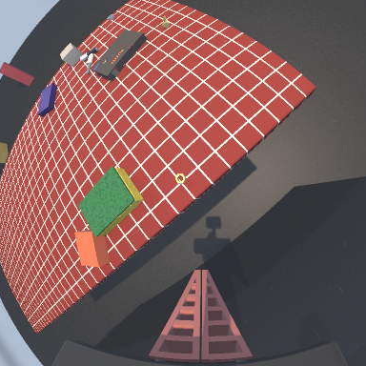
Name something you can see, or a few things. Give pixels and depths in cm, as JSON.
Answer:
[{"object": "sponge", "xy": [110, 201], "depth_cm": 26.9}, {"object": "box", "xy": [119, 53], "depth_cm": 30.2}, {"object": "battery", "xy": [87, 55], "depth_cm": 35.1}, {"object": "block", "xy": [92, 249], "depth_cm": 28.1}, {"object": "nut", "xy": [178, 176], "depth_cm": 26.8}]

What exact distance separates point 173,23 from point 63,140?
1.114ft

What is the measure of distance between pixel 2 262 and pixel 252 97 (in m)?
1.010

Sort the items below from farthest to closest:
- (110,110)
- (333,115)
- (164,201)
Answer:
(333,115) > (110,110) > (164,201)

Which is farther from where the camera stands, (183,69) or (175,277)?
(175,277)

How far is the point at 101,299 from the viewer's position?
110.8 centimetres

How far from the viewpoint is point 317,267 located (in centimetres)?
19.4

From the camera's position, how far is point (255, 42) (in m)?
0.245

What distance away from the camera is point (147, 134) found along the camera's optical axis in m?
0.292

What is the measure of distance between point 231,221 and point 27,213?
2.707 ft

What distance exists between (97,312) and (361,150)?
2032 millimetres

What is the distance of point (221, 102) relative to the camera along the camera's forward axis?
25.9 centimetres

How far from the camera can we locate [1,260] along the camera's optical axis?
19.65 inches

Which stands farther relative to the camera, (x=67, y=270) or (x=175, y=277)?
(x=175, y=277)

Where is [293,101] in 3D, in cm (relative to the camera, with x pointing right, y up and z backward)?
(15.8, 11.9, -22.6)

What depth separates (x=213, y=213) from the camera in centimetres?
90.7

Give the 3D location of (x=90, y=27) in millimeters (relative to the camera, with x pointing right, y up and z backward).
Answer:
(-1004, 1624, -1369)

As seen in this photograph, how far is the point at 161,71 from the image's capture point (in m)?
0.293
